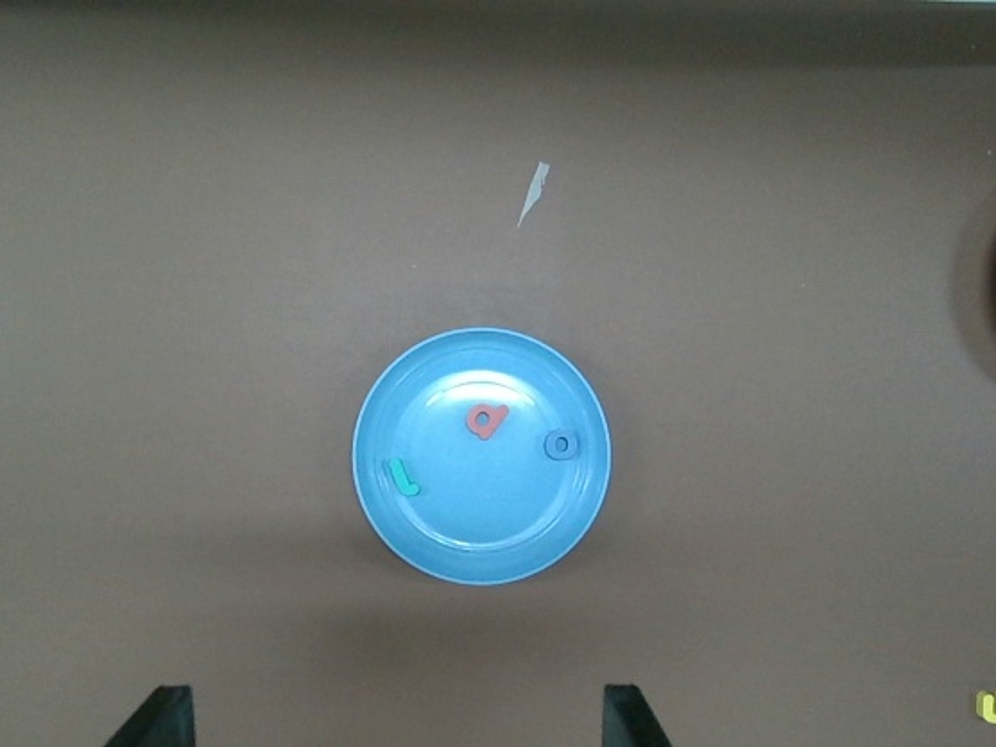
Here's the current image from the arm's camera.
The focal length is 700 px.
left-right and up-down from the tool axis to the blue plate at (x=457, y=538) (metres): right 0.02 and down 0.05
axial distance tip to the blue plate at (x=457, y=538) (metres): 0.39
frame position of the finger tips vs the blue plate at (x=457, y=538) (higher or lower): lower
